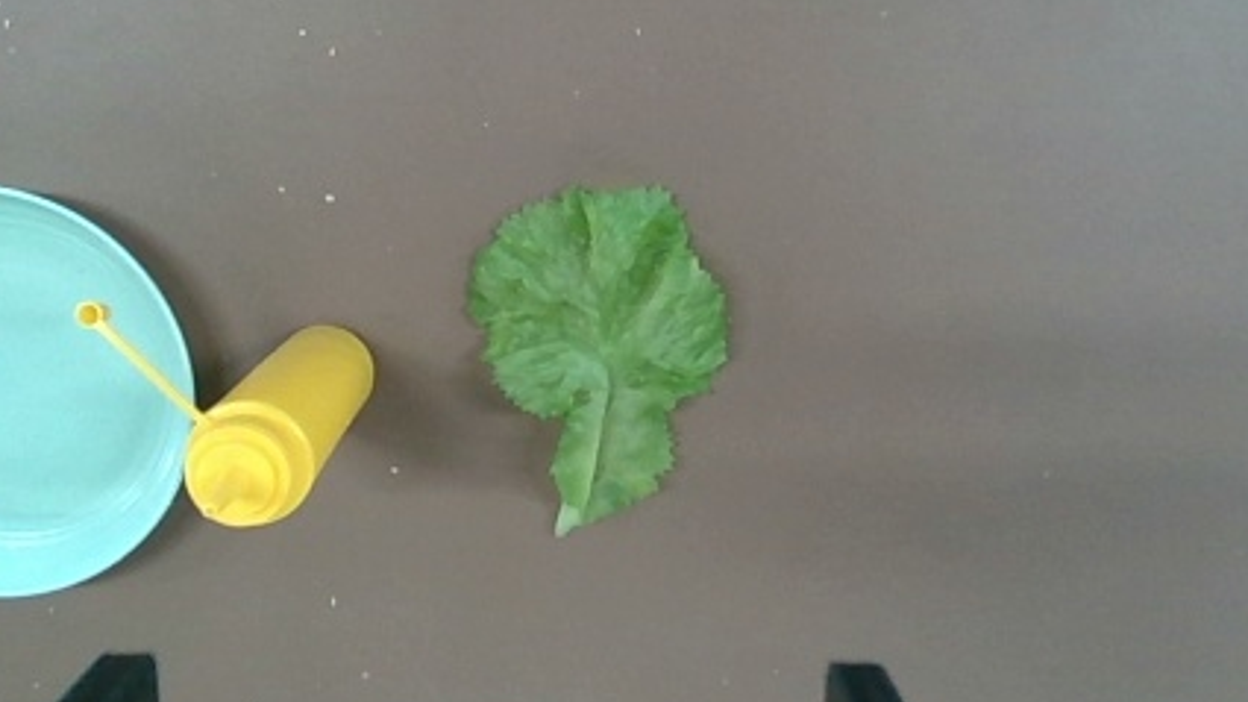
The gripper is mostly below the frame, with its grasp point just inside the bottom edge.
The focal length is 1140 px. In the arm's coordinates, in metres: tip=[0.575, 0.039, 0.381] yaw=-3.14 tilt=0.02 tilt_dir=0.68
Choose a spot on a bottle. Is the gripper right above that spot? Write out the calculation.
Bottle: pixel (259, 447)
Going straight down, the gripper lands at: (556, 302)
Offset right in the image ≈ -0.102 m
Offset up in the image ≈ -0.030 m
Image right, in the arm's axes = (cos(yaw), sin(yaw)) = (cos(-3.14), sin(-3.14)) = (-1.000, -0.002)
Image up, in the arm's axes = (-sin(yaw), cos(yaw)) = (0.002, -1.000)
Move = offset right × image right + offset up × image up = -0.102 × (-1.000, -0.002) + (-0.030) × (0.002, -1.000) = (0.102, 0.030) m
New position = tip + move = (0.575, 0.039) + (0.102, 0.030) = (0.677, 0.069) m
Length of the move = √(0.102² + 0.030²) = 0.106 m
Lined up (within 0.02 m)? 0.106 ≥ 0.02, so no
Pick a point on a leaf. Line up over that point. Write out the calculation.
Leaf: pixel (591, 298)
Going straight down, the gripper lands at: (556, 302)
Offset right in the image ≈ 0.016 m
Offset up in the image ≈ 0.003 m
Image right, in the arm's axes = (cos(yaw), sin(yaw)) = (cos(-3.14), sin(-3.14)) = (-1.000, -0.002)
Image up, in the arm's axes = (-sin(yaw), cos(yaw)) = (0.002, -1.000)
Move = offset right × image right + offset up × image up = 0.016 × (-1.000, -0.002) + 0.003 × (0.002, -1.000) = (-0.016, -0.003) m
New position = tip + move = (0.575, 0.039) + (-0.016, -0.003) = (0.559, 0.036) m
Length of the move = √((-0.016)² + (-0.003)²) = 0.016 m
Lined up before the move (within 0.02 m)? 0.016 < 0.02, so yes
